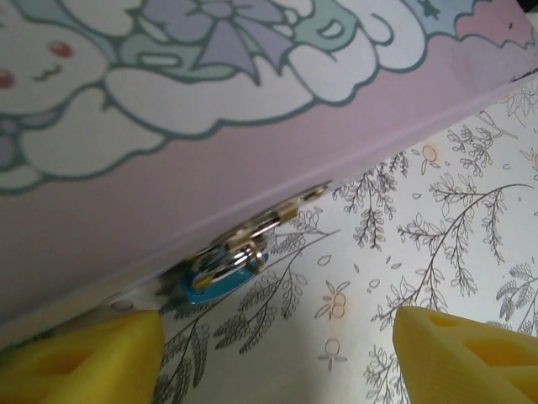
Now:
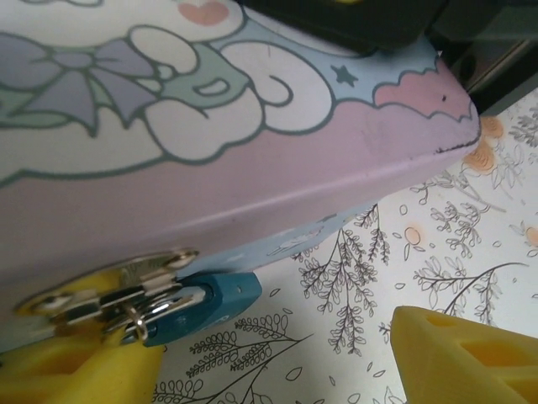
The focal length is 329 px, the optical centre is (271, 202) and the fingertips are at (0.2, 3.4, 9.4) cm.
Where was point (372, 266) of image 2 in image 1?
[393, 177]
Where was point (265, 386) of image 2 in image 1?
[300, 268]
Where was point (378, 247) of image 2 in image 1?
[398, 160]
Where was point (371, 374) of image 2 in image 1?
[389, 265]
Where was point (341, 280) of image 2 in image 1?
[365, 187]
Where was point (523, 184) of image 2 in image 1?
[536, 114]
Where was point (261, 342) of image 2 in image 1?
[296, 233]
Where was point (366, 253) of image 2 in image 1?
[387, 165]
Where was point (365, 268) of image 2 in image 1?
[386, 178]
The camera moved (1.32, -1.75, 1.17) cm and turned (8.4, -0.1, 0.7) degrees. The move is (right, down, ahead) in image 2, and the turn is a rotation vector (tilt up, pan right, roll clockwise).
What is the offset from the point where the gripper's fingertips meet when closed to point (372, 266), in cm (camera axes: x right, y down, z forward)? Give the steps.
Same point in image 1: (393, 177)
Lens distortion: small
Corrected for the turn = (393, 177) rotated by (-8.4, 0.1, -0.7) degrees = (394, 224)
Parallax in y = 224 - 266 = -42 px
Pixels from centre = 224 - 202 = 22 px
Depth = (focal length · move down - pixels from centre · move ahead) / parallax = (329 · (-1.75) - 22 · 1.17) / (-42) = (-575.75 - 25.74) / (-42) = -601.49 / (-42) = 14.3 cm
Right of the camera = (x - centre x) · depth / focal length = (372 - 271) · 14.3 / 329 = 4.4 cm
Down from the camera = (y - centre y) · depth / focal length = (266 - 202) · 14.3 / 329 = 2.8 cm
From the fingertips = (right, down, depth) - fingertips = (4.4, 2.8, 14.3) - (0.2, 3.4, 9.4) = (4.2, -0.6, 4.9) cm
Between the fingers? no
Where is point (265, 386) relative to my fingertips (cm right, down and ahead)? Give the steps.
Same point in image 1: (300, 268)
Lens distortion: small
Corrected for the turn = (300, 268) rotated by (-8.4, 0.1, -0.7) degrees = (303, 320)
Parallax in y = 320 - 386 = -66 px
Pixels from centre = 320 - 202 = 118 px
Depth = (focal length · move down - pixels from centre · move ahead) / parallax = (329 · (-1.75) - 118 · 1.17) / (-66) = (-575.75 - 138.06) / (-66) = -713.81 / (-66) = 10.8 cm
Right of the camera = (x - centre x) · depth / focal length = (265 - 271) · 10.8 / 329 = -0.2 cm
Down from the camera = (y - centre y) · depth / focal length = (386 - 202) · 10.8 / 329 = 6.0 cm
From the fingertips = (right, down, depth) - fingertips = (-0.2, 6.0, 10.8) - (0.2, 3.4, 9.4) = (-0.4, 2.6, 1.4) cm
Between the fingers? no
